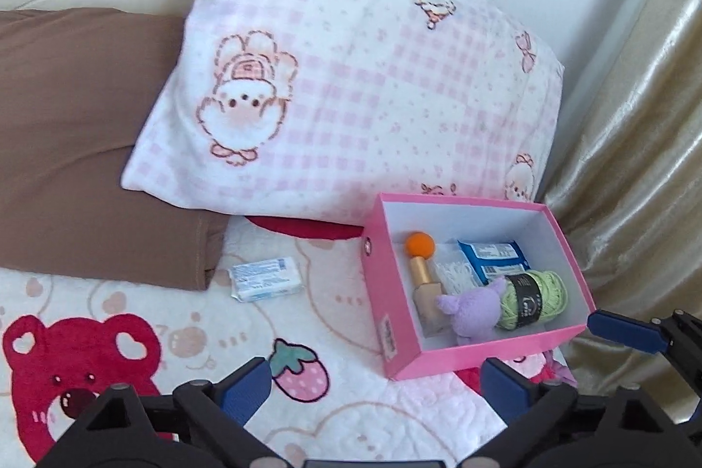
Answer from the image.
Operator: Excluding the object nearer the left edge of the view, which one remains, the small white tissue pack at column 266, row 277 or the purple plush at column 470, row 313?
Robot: The purple plush.
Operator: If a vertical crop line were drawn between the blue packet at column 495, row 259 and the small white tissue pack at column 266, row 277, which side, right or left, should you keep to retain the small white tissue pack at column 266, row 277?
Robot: Left.
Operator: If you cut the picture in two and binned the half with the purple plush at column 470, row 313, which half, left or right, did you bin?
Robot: Right.
